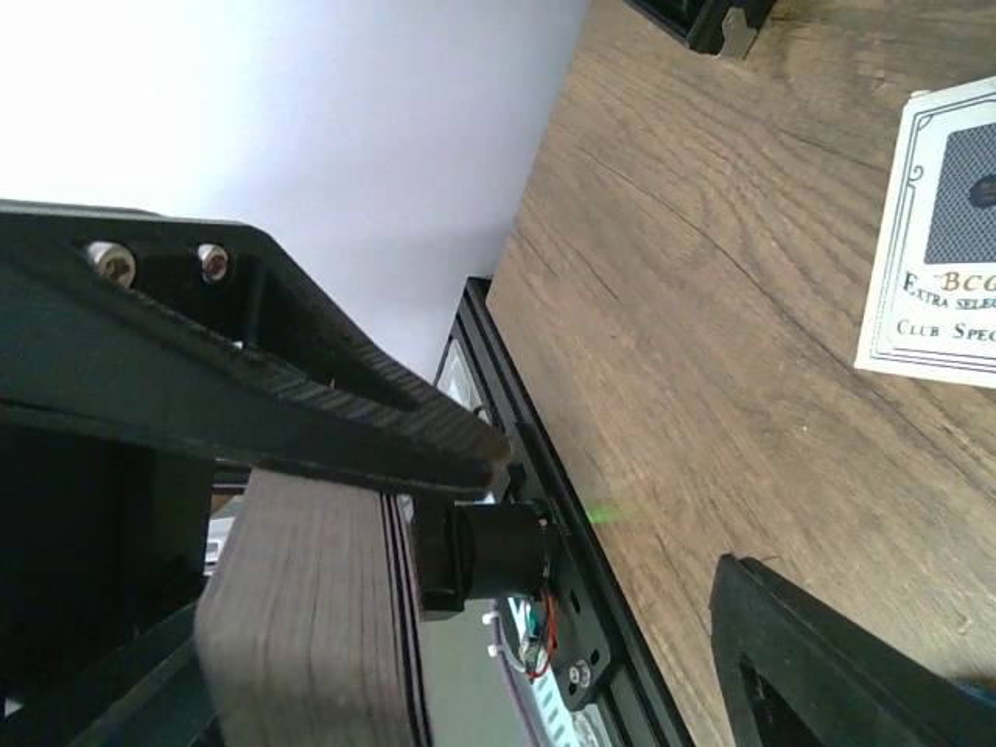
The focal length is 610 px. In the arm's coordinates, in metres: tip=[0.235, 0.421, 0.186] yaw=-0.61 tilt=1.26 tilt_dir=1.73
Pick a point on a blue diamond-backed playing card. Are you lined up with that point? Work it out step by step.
Blue diamond-backed playing card: pixel (928, 327)
Where the gripper would land if it went straight down: right of the picture
Offset right in the picture: about -0.011 m
Offset up in the picture: about 0.075 m
Picture right, in the arm's axes = (cos(yaw), sin(yaw)) = (cos(-0.61), sin(-0.61)) = (0.820, -0.573)
Picture up, in the arm's axes = (-sin(yaw), cos(yaw)) = (0.573, 0.820)
Move = offset right * picture right + offset up * picture up = -0.011 * (0.820, -0.573) + 0.075 * (0.573, 0.820) = (0.034, 0.068) m
Goal = tip + move = (0.235, 0.421) + (0.034, 0.068) = (0.269, 0.489) m
Distance to move = sqrt(0.034^2 + 0.068^2) = 0.076 m
Lined up (within 0.02 m)? 0.076 >= 0.02, so no
